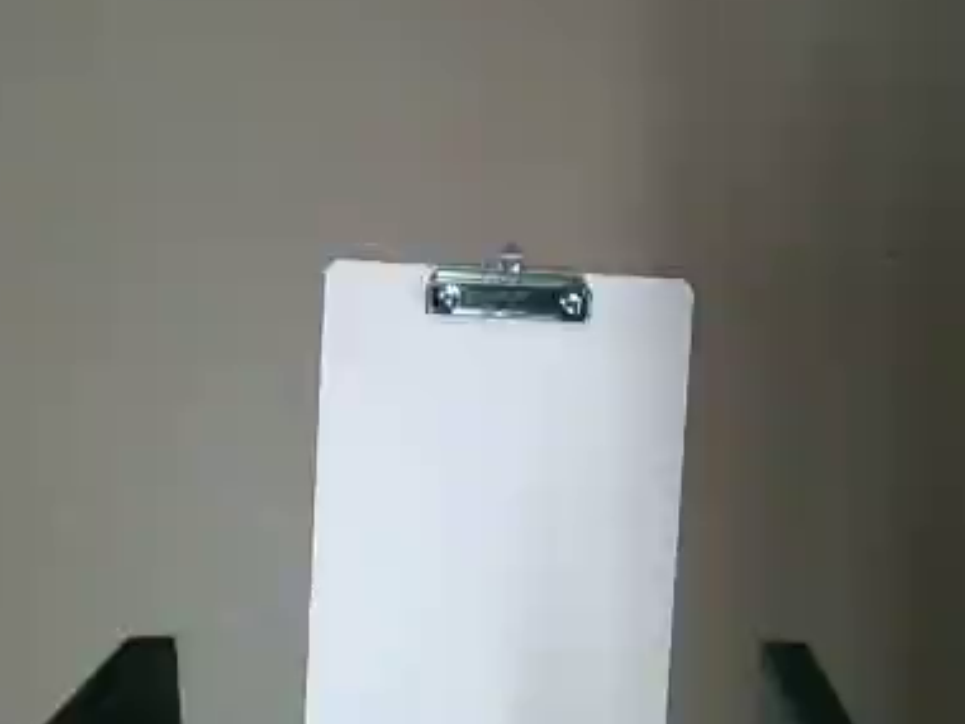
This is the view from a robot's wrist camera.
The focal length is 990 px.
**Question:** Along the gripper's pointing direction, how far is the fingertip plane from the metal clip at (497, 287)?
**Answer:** around 0.449 m

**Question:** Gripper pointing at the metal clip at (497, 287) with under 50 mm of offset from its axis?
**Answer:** yes

